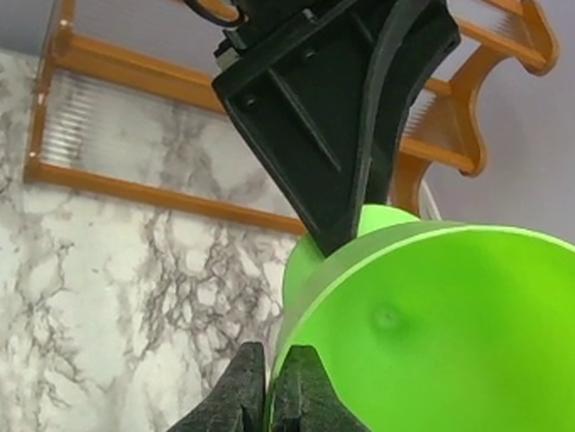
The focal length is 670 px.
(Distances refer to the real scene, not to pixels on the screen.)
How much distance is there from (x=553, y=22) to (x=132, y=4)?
20.22 inches

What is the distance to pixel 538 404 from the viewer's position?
0.529 feet

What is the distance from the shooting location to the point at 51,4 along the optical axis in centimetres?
77.8

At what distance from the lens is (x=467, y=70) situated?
844mm

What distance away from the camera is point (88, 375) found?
1.969 ft

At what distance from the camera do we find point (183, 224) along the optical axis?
75.1cm

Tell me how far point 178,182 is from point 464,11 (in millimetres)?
385

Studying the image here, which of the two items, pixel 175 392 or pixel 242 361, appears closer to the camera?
pixel 242 361

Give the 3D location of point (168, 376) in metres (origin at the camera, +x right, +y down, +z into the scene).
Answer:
(-0.115, 0.155, 0.635)

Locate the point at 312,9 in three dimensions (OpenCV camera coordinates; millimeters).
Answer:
(10, -81, 270)

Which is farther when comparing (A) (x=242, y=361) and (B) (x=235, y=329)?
(B) (x=235, y=329)

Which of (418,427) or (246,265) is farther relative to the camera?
(246,265)

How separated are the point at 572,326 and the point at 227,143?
2.404ft

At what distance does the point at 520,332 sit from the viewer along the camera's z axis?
164 mm

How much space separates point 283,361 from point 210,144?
2.395ft

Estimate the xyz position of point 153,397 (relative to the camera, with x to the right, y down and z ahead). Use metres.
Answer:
(-0.126, 0.170, 0.616)

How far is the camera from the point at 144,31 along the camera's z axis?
0.754 meters

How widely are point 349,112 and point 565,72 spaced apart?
0.652 m

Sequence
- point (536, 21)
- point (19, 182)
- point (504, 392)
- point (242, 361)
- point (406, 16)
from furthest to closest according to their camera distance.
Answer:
point (536, 21), point (19, 182), point (406, 16), point (504, 392), point (242, 361)

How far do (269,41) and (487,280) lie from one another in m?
0.146

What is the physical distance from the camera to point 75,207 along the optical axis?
699mm

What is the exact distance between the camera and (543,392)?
0.160 meters

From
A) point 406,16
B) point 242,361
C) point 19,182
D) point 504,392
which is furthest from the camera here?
point 19,182
